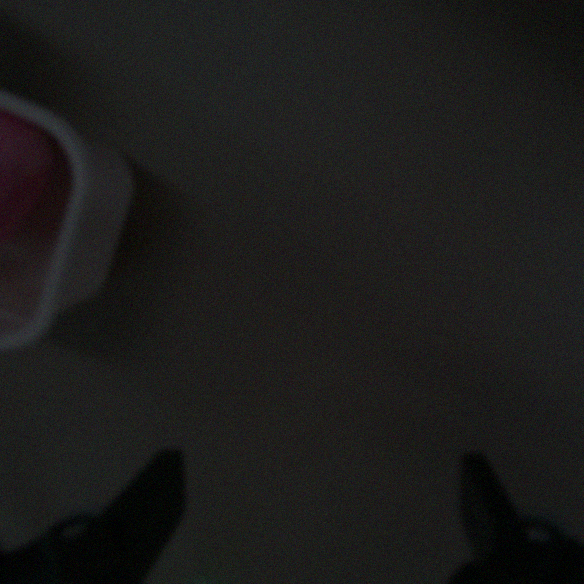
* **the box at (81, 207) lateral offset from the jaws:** 23.0 cm left
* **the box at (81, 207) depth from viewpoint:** 41.2 cm
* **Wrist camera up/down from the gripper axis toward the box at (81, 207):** up
